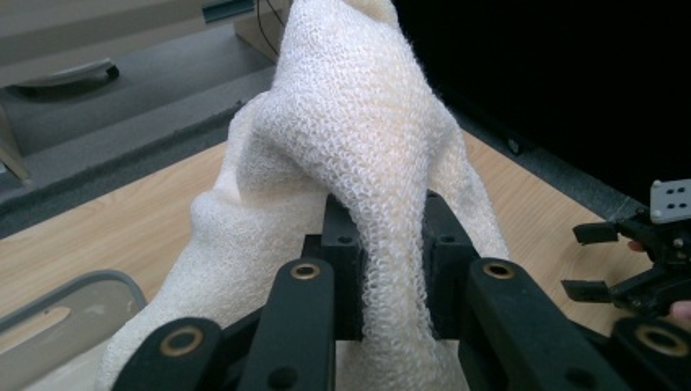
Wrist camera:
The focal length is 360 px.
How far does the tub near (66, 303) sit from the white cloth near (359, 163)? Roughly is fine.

Approx. 42cm

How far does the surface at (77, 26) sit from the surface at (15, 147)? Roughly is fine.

Approx. 56cm

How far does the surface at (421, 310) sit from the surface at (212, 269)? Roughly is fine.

Approx. 7cm

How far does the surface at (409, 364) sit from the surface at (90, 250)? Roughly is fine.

Approx. 46cm

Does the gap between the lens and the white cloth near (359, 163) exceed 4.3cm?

Yes

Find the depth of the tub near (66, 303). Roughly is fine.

Approx. 36cm

